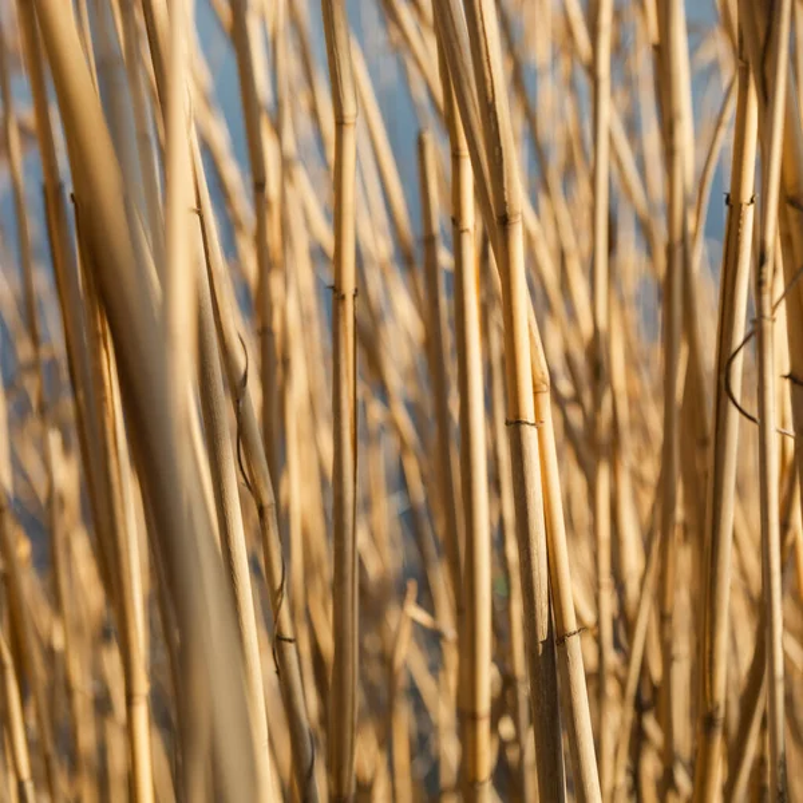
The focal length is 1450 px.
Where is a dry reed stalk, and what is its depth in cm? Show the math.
Location: (727, 449)
Edges: (705, 796), (743, 63)
Size in the image = sqrt((743 - 705)**2 + (796 - 63)**2) = 734 px
Actual size ~ 24.0 cm
Distance from the camera = focal length * actual size / size in the image = 1450 * 24.0 / 734 = 47.4 cm
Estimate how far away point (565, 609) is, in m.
0.431
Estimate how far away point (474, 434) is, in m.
0.525
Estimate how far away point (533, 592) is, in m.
0.428
